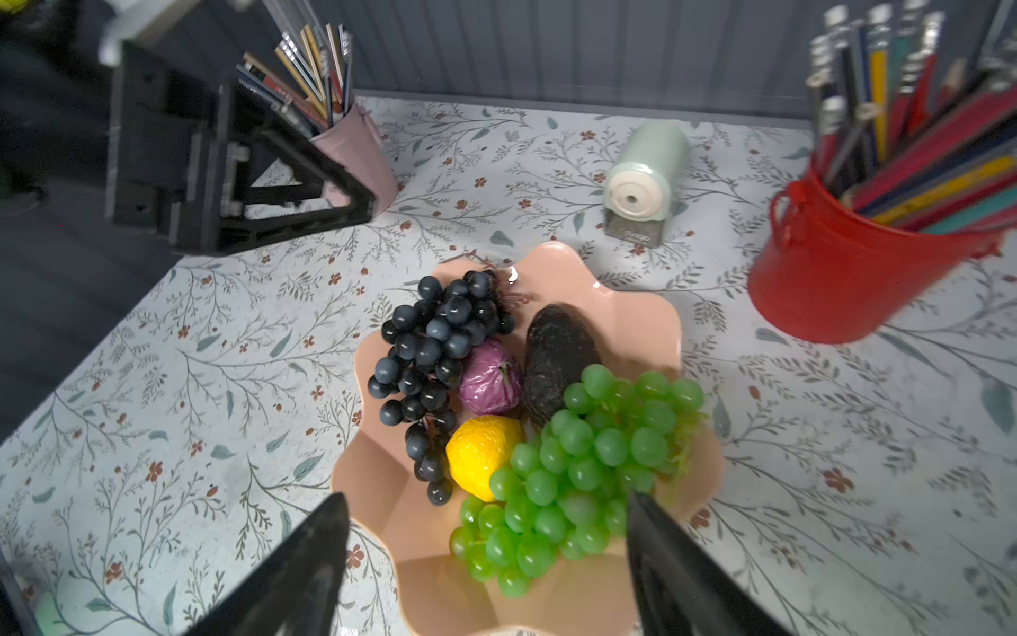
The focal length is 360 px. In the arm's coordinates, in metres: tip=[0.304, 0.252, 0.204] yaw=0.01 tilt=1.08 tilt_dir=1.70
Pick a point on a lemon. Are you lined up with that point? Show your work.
Lemon: pixel (478, 451)
Spot straight below the gripper: (538, 544)
Offset right in the picture ~ -0.035 m
Offset up in the picture ~ 0.050 m
Picture right, in the arm's axes = (cos(yaw), sin(yaw)) = (cos(0.01), sin(0.01)) = (1.000, 0.010)
Picture up, in the arm's axes = (-sin(yaw), cos(yaw)) = (-0.010, 1.000)
Move = offset right * picture right + offset up * picture up = -0.035 * (1.000, 0.010) + 0.050 * (-0.010, 1.000) = (-0.036, 0.050) m
Target = tip + move = (0.304, 0.252) + (-0.036, 0.050) = (0.268, 0.302) m
Length of the move = sqrt((-0.036)**2 + 0.050**2) = 0.062 m
Lined up (within 0.02 m)? 0.062 >= 0.02, so no
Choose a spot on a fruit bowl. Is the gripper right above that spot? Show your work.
Fruit bowl: pixel (580, 599)
Spot straight below the gripper: (538, 544)
Offset right in the picture ~ 0.020 m
Offset up in the picture ~ -0.023 m
Picture right, in the arm's axes = (cos(yaw), sin(yaw)) = (cos(0.01), sin(0.01)) = (1.000, 0.010)
Picture up, in the arm's axes = (-sin(yaw), cos(yaw)) = (-0.010, 1.000)
Move = offset right * picture right + offset up * picture up = 0.020 * (1.000, 0.010) + (-0.023) * (-0.010, 1.000) = (0.020, -0.023) m
Target = tip + move = (0.304, 0.252) + (0.020, -0.023) = (0.324, 0.229) m
Length of the move = sqrt(0.020**2 + (-0.023)**2) = 0.030 m
Lined up (within 0.02 m)? 0.030 >= 0.02, so no
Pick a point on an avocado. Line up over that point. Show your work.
Avocado: pixel (559, 341)
Spot straight below the gripper: (538, 544)
Offset right in the picture ~ 0.026 m
Offset up in the picture ~ 0.117 m
Picture right, in the arm's axes = (cos(yaw), sin(yaw)) = (cos(0.01), sin(0.01)) = (1.000, 0.010)
Picture up, in the arm's axes = (-sin(yaw), cos(yaw)) = (-0.010, 1.000)
Move = offset right * picture right + offset up * picture up = 0.026 * (1.000, 0.010) + 0.117 * (-0.010, 1.000) = (0.025, 0.117) m
Target = tip + move = (0.304, 0.252) + (0.025, 0.117) = (0.329, 0.369) m
Length of the move = sqrt(0.025**2 + 0.117**2) = 0.120 m
Lined up before the move (within 0.02 m)? 0.120 >= 0.02, so no
